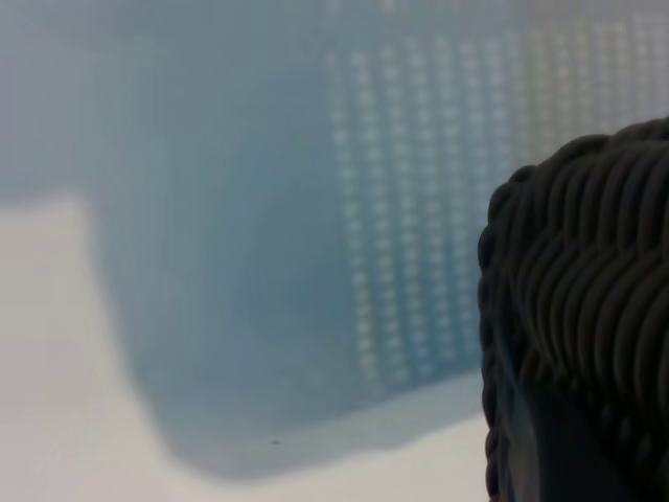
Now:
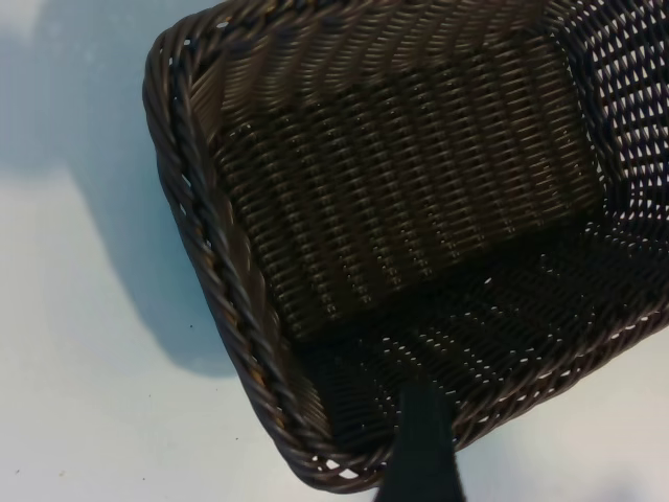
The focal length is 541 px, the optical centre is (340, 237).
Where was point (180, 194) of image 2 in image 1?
moved
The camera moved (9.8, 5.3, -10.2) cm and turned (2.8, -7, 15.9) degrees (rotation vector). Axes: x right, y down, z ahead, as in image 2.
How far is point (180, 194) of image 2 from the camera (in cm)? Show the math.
Match in image 1: it moved, so can't triangulate
Depth: about 10.4 cm
